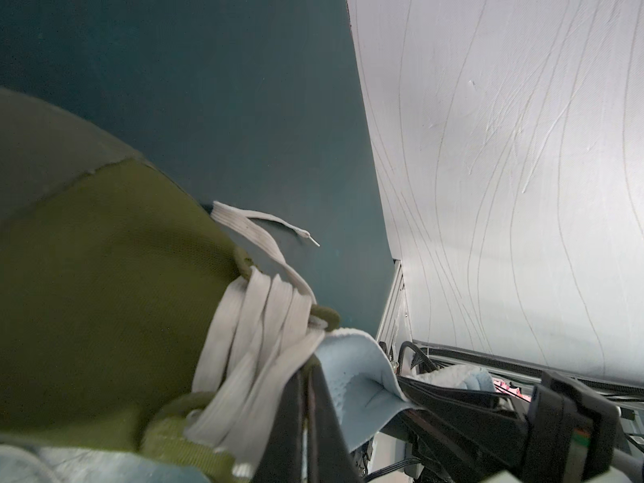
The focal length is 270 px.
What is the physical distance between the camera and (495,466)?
0.167m

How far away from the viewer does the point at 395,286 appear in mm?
613

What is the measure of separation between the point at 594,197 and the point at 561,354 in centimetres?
34.2

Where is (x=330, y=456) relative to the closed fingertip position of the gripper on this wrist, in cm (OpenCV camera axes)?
(0.9, -0.1, -3.2)

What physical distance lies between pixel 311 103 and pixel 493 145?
13.37 inches

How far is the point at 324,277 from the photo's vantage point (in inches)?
12.52

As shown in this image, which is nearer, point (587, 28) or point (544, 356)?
point (587, 28)

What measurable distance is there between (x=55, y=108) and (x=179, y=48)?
8.0cm

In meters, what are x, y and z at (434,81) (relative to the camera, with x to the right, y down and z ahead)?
(0.180, -0.243, 0.447)

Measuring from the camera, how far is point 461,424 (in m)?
0.190

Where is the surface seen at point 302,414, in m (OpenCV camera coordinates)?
(-0.006, 0.046, 0.077)

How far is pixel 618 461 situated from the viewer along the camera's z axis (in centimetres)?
15.3

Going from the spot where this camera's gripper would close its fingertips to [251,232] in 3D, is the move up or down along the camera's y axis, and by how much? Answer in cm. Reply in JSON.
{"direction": "up", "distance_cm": 5.5}

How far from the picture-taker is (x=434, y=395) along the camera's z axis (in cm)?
20.8

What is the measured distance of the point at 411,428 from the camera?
20.1 centimetres

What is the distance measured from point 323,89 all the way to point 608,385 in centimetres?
77.4

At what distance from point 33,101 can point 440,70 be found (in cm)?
49.6

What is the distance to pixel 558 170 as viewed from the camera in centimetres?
44.6

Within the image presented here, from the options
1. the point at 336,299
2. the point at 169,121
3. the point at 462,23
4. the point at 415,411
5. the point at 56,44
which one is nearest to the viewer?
the point at 56,44

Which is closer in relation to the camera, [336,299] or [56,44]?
[56,44]

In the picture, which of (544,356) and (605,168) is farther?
(544,356)

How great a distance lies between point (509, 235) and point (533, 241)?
3.7 centimetres

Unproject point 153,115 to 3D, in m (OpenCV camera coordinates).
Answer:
(-0.093, -0.065, 0.140)

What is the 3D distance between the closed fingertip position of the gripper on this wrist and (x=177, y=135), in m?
0.145

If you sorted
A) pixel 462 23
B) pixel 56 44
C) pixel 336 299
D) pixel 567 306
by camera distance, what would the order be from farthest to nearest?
pixel 567 306 → pixel 462 23 → pixel 336 299 → pixel 56 44

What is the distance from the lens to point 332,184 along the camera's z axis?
340 mm

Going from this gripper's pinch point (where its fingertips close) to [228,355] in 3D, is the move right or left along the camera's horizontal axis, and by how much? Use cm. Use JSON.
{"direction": "left", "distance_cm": 2.8}
